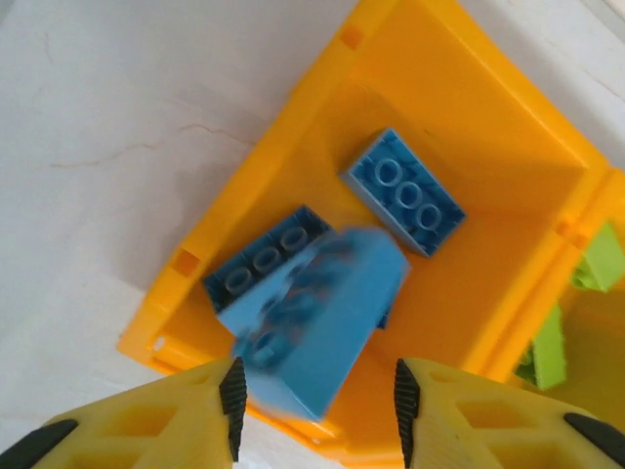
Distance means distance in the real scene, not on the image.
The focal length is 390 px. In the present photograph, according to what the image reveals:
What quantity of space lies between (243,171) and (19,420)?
0.172 metres

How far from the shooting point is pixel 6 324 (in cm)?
17.6

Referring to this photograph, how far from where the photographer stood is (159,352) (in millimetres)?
153

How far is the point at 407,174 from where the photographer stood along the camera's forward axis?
0.631ft

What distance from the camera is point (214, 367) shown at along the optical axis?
8.4 cm

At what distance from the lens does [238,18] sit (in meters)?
0.185

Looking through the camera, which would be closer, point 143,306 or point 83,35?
point 143,306

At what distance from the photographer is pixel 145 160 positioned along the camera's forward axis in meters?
0.182

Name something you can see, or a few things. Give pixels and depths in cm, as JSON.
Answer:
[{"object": "blurred light blue brick", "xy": [312, 322], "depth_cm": 11.8}]

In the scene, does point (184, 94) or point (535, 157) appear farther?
point (184, 94)

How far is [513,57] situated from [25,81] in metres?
0.255

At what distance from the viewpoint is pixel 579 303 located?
25.0cm

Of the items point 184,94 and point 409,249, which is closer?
point 184,94

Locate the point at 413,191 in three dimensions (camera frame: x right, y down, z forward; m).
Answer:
(0.050, -0.021, 0.191)

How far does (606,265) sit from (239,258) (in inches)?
6.70

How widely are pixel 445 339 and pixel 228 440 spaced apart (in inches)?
4.31

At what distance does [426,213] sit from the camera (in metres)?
0.196

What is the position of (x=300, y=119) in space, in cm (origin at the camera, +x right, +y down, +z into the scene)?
(-0.4, -3.6, 12.2)
